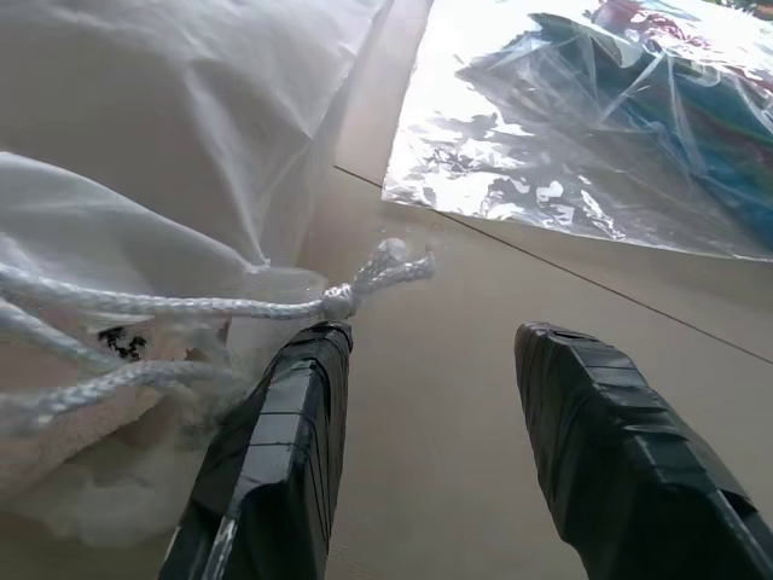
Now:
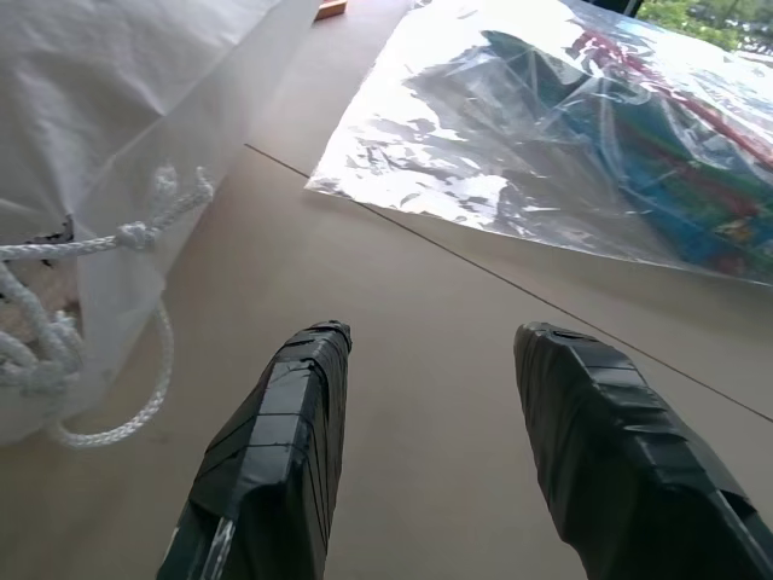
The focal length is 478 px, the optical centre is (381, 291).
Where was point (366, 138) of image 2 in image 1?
[431, 139]
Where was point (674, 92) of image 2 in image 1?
[748, 71]
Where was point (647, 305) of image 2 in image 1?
[756, 304]
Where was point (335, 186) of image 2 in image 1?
[412, 195]
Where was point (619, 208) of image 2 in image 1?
[703, 201]
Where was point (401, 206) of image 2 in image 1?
[484, 213]
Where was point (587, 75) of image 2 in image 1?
[649, 57]
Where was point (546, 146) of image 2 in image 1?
[616, 137]
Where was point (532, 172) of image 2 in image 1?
[606, 166]
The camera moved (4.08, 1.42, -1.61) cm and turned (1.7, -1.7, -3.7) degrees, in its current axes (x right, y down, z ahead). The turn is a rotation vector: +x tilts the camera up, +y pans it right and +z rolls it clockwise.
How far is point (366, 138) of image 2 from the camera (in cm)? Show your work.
Match in image 1: (431, 139)
Lens distortion: small
Without the rotation = (431, 139) rotated by (-1.7, 1.7, 3.7) degrees = (454, 158)
Disparity in x = 454 − 366 = 88 px
Pixels from centre = 454 − 381 = 73 px
Depth = (focal length × move right − pixels from centre × move ahead) / disparity = (478 × 4.08 − 73 × (-1.61)) / 88 = (1950.24 − (-117.53)) / 88 = 2067.77 / 88 = 23.5 cm
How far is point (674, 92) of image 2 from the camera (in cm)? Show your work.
Match in image 1: (748, 71)
Lens distortion: small
Without the rotation = (748, 71) rotated by (-1.7, 1.7, 3.7) degrees = (780, 108)
Disparity in x = 780 − 674 = 106 px
Pixels from centre = 780 − 381 = 399 px
Depth = (focal length × move right − pixels from centre × move ahead) / disparity = (478 × 4.08 − 399 × (-1.61)) / 106 = (1950.24 − (-642.39)) / 106 = 2592.63 / 106 = 24.5 cm
